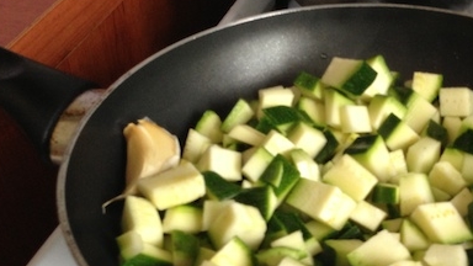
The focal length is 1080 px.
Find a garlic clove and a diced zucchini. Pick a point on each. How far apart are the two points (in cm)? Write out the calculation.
Garlic clove: at (148, 152), depth: about 48.2 cm
Diced zucchini: at (322, 202), depth: about 48.3 cm
Offset across the image: about 8.1 cm
Depth offset = 48.3 - 48.2 = 0.1 cm
Distance = sqrt(offset across the image^2 + depth offset^2) = sqrt(8.1^2 + 0.1^2) = 8.1 cm
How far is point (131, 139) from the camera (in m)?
0.488
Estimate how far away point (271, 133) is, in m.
0.513
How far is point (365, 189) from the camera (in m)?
0.497
